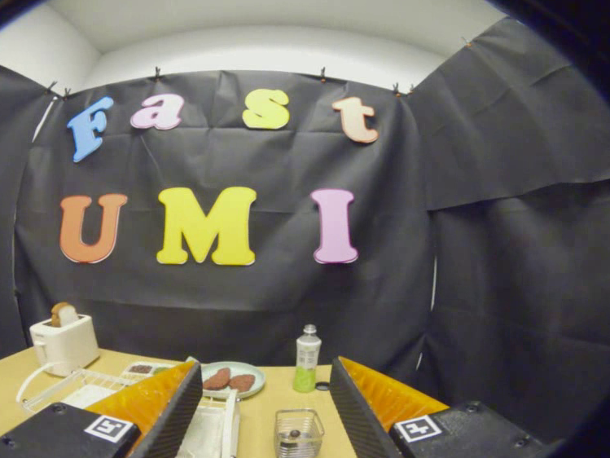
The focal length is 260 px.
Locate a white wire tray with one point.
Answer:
[68,388]

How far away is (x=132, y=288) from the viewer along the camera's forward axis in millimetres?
785

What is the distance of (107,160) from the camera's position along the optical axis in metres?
0.817

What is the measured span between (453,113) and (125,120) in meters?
1.367

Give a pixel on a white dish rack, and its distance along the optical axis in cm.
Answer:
[212, 441], 28.9 cm

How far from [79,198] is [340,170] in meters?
1.073

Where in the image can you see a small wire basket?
[299,436]

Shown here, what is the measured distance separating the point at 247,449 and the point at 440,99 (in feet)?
4.699

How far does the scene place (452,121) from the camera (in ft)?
2.795

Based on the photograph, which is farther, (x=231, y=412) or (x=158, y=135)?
(x=158, y=135)

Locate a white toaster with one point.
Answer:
[65,344]

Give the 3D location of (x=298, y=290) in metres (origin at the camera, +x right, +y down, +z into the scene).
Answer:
(-0.020, 0.247, 0.903)

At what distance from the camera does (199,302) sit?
32.77 inches

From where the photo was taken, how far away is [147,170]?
852 mm

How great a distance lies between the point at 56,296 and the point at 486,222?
1683 millimetres

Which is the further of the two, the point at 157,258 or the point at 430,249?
the point at 430,249

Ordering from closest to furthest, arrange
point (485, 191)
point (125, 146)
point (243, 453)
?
point (243, 453) → point (485, 191) → point (125, 146)

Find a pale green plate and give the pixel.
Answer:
(254, 388)

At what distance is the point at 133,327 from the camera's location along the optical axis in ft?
2.493

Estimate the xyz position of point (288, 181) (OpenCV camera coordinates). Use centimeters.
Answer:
(-5.7, -20.4, 96.4)

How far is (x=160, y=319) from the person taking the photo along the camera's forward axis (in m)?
0.790

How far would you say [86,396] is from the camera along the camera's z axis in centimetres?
30.8
